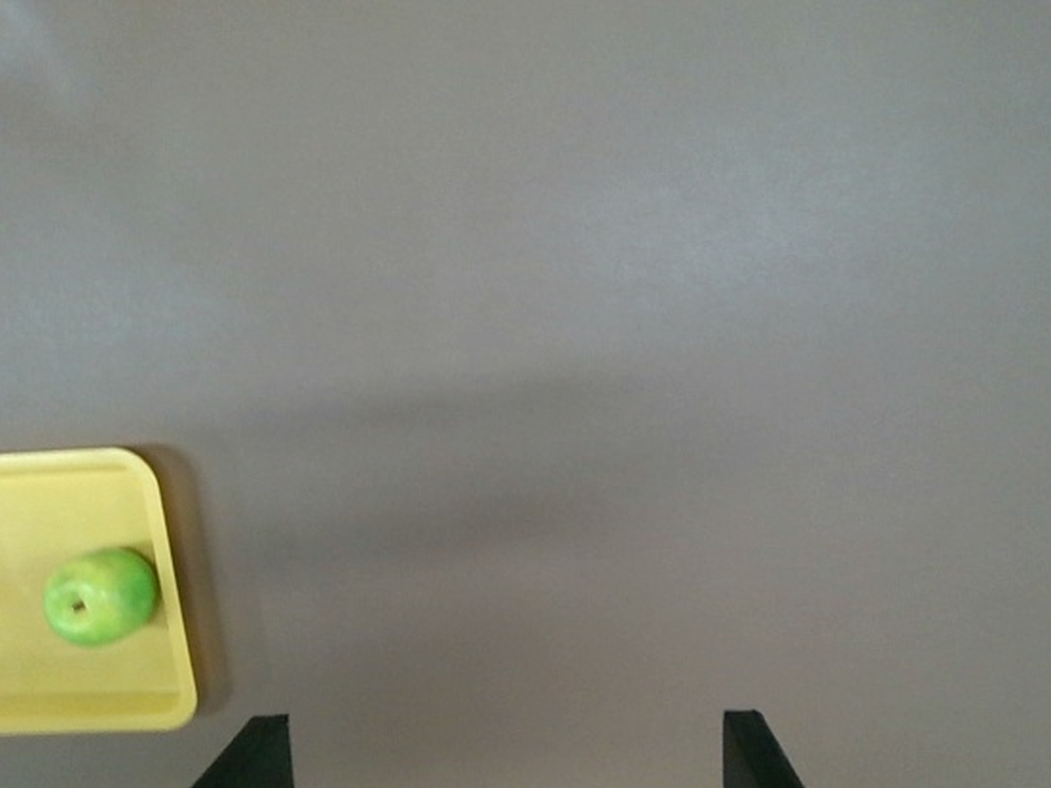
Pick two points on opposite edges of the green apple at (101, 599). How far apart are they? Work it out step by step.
True size ≈ 7.6 cm
Opposite edges: (86, 554), (115, 639)
Size in the image = √((115 - 86)² + (639 - 554)²) = 90 px
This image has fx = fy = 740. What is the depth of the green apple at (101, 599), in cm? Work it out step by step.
Distance = focal length · true size / size in the image = 740 · 7.6 / 90 = 62.5 cm
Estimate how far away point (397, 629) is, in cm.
66.7
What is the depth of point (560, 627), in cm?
65.3
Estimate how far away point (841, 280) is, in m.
0.569
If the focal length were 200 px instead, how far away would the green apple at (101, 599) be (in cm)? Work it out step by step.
Distance = focal length · true size / size in the image = 200 · 7.6 / 90 = 16.9 cm
